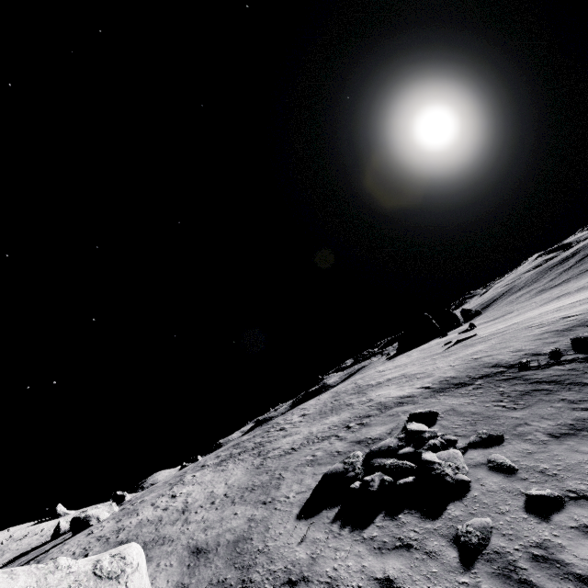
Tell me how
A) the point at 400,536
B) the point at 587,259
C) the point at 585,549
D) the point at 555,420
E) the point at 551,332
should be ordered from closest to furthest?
the point at 585,549
the point at 400,536
the point at 555,420
the point at 551,332
the point at 587,259

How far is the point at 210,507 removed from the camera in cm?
1406

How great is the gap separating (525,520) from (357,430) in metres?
9.84

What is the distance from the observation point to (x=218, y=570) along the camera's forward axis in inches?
338

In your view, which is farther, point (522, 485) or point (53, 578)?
point (522, 485)

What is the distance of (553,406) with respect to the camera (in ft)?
36.1

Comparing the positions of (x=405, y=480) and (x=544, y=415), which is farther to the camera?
(x=544, y=415)

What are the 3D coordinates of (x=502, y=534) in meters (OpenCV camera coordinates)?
(4.61, 5.33, 6.52)

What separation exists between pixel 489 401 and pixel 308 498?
9125 millimetres

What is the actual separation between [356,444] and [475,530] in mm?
7421

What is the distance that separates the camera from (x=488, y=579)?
568 centimetres

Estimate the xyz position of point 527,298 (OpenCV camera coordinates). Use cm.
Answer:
(5532, 98, 6956)

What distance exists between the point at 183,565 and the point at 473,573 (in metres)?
8.71

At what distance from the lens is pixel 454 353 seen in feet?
86.3

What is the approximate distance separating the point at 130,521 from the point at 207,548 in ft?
33.8

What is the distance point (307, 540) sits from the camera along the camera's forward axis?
8.40 meters

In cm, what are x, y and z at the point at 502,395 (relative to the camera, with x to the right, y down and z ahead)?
(949, 463, 1341)

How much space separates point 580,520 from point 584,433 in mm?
3954

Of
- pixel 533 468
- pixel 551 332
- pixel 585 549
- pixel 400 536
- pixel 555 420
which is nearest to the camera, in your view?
pixel 585 549

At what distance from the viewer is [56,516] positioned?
58.0m

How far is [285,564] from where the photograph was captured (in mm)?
7750

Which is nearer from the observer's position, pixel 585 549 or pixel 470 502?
pixel 585 549

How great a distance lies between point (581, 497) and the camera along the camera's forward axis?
677 centimetres
